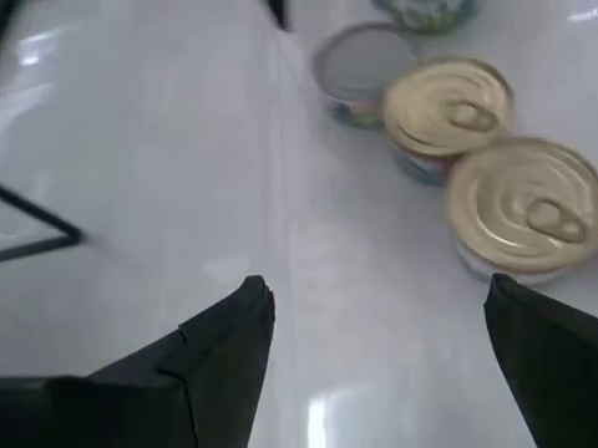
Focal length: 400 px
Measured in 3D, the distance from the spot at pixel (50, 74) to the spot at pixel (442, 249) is 48.5 cm.
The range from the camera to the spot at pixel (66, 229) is 34.8 cm.
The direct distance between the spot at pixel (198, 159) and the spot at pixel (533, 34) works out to 30.9 cm.
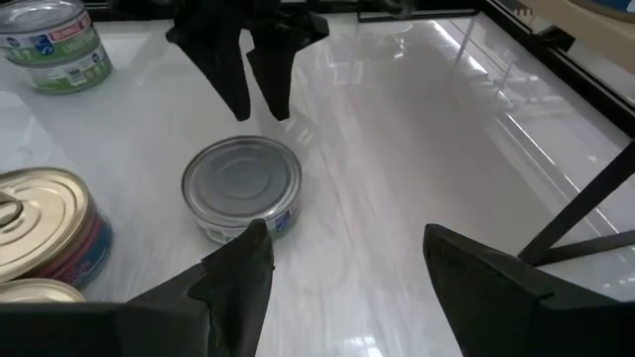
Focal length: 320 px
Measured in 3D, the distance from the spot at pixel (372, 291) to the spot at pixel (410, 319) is 3.0 cm.
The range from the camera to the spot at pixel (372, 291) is 21.8 cm.
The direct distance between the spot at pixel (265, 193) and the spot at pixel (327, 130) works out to 12.1 cm.
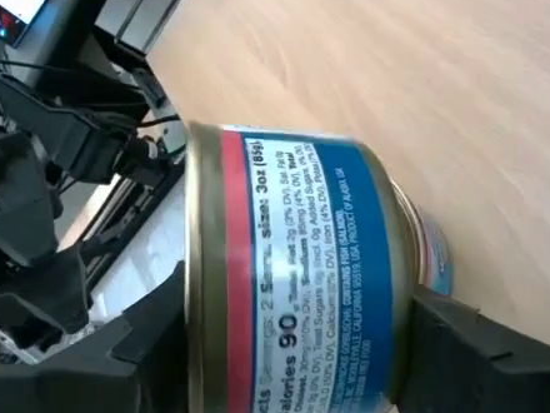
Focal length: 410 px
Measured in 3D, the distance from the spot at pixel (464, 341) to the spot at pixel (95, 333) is 6.0 cm.
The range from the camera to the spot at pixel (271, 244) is 7.6 cm.
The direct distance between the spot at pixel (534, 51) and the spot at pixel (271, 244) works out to 15.1 cm.
